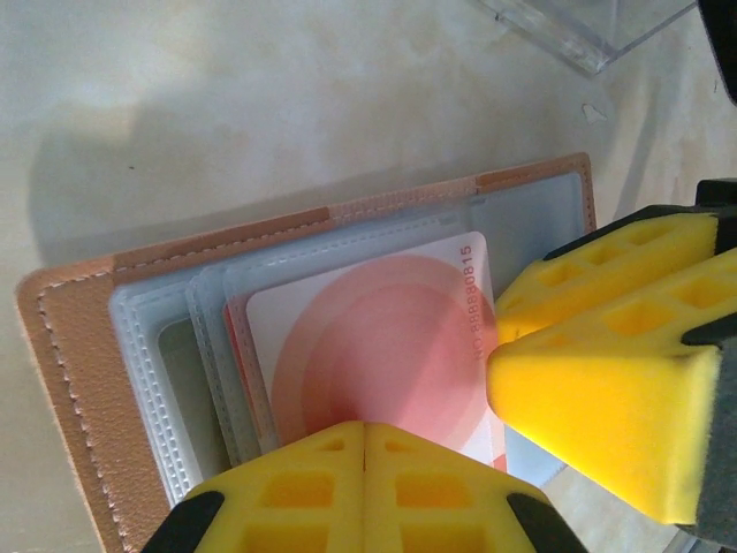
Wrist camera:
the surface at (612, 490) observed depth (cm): 8
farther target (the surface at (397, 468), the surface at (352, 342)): surface at (352, 342)
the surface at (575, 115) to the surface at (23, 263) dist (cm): 16
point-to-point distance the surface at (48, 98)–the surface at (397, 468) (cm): 8
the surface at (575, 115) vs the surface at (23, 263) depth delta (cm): 8
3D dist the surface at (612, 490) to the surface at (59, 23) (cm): 12
